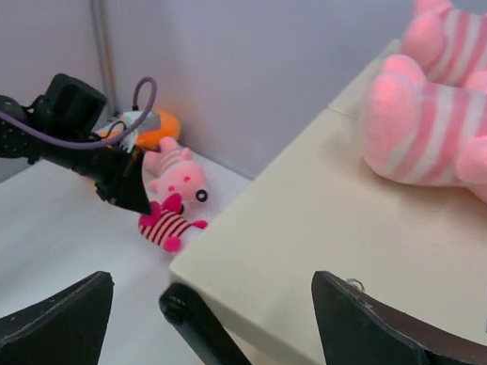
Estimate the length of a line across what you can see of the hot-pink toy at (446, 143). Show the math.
True span ≈ 6.4 cm
Edges: (435, 185), (463, 88)
Span in the image = √((463 - 435)² + (185 - 88)²) = 101 px
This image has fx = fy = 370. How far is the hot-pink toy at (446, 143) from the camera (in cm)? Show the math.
Distance from the camera = focal length · true span / span in the image = 370 · 6.4 / 101 = 23.4 cm
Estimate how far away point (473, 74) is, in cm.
31.7
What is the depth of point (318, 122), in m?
0.310
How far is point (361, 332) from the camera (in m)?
0.100
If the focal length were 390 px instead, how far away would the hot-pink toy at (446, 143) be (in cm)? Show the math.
Distance from the camera = focal length · true span / span in the image = 390 · 6.4 / 101 = 24.7 cm
